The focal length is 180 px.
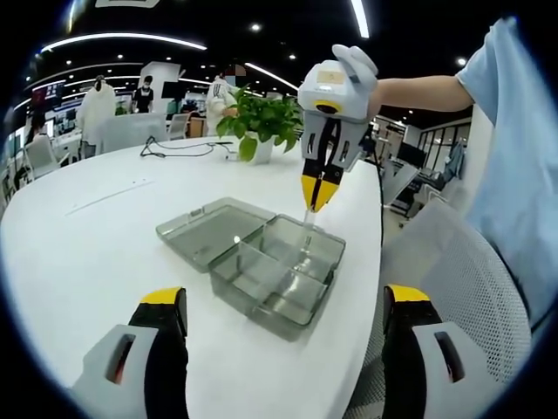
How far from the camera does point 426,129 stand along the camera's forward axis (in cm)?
432.6

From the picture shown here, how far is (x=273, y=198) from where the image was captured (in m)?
0.466

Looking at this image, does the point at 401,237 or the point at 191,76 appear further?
the point at 191,76

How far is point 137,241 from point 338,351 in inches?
12.66

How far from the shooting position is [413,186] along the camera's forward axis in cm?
233.3

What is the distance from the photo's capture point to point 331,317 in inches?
7.55

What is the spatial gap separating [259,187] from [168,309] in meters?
0.462

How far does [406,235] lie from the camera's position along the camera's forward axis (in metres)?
0.302

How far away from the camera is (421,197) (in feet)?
6.748

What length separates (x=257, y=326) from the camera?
0.167 m

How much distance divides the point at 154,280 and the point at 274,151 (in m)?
0.984

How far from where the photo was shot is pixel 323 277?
252mm

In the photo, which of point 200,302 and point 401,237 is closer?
point 200,302

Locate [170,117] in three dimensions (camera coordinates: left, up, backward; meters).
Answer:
(2.257, 1.814, -2.844)

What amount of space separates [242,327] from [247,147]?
60.4 centimetres

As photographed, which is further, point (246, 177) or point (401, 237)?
point (246, 177)

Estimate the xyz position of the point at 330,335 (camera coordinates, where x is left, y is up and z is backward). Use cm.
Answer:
(-5.4, -14.5, -16.8)
